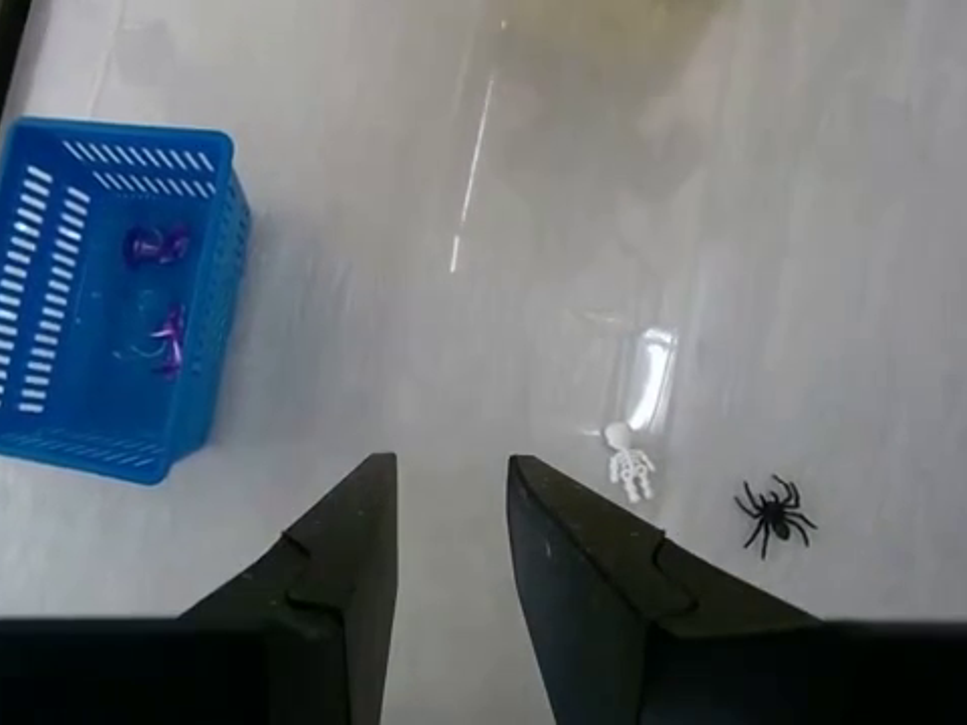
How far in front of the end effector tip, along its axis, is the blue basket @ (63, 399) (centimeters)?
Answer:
Approximately 20.9 cm.
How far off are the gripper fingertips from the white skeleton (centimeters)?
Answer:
Approximately 20.2 cm.
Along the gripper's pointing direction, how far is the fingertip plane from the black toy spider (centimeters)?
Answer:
Approximately 14.0 cm.
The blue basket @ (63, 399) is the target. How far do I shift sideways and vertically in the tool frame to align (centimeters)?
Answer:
18.0 cm left, 7.3 cm down.
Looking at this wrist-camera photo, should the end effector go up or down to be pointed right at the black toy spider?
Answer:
Down.
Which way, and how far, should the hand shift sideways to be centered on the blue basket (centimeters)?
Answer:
18.0 cm left.
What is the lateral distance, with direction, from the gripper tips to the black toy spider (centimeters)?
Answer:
15.1 cm right.
